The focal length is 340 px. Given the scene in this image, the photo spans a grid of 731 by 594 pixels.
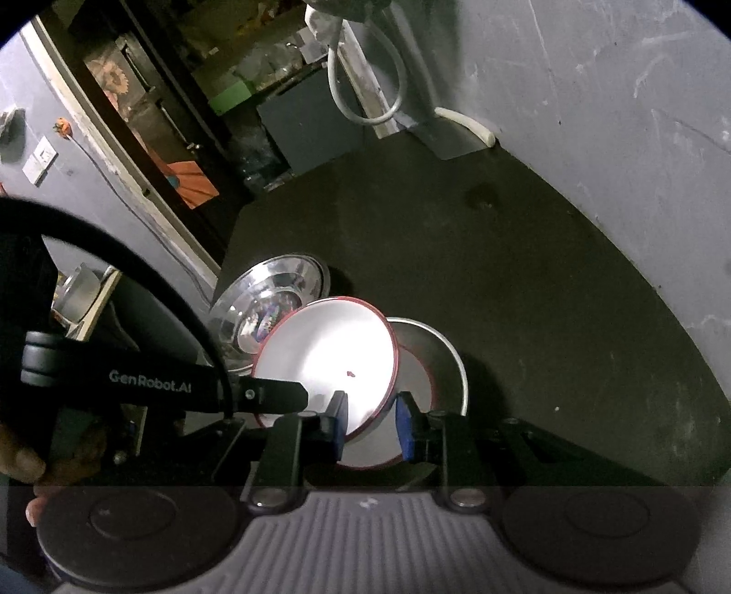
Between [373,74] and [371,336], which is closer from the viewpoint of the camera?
[371,336]

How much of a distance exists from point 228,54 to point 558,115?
2.078 metres

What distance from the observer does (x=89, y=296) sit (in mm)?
849

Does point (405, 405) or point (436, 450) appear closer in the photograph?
point (436, 450)

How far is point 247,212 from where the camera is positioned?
656 millimetres

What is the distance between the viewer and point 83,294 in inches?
32.51

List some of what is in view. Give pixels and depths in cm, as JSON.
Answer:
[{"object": "plate", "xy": [450, 361], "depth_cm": 19.9}]

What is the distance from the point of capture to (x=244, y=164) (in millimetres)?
1657

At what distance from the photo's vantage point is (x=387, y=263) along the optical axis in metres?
0.365

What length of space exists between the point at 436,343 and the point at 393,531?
170mm

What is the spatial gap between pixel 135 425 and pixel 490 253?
122.0 centimetres

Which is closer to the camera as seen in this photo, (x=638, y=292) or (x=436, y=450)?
(x=436, y=450)

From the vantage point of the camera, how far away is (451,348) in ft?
0.664

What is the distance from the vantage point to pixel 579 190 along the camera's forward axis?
0.956 feet

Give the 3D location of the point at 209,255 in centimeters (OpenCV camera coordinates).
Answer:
(-56.8, -20.7, 109.2)

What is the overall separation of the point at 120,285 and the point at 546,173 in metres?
1.293

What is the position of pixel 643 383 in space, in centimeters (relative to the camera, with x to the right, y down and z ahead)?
(19.1, 4.8, 17.8)

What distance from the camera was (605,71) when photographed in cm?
15.6
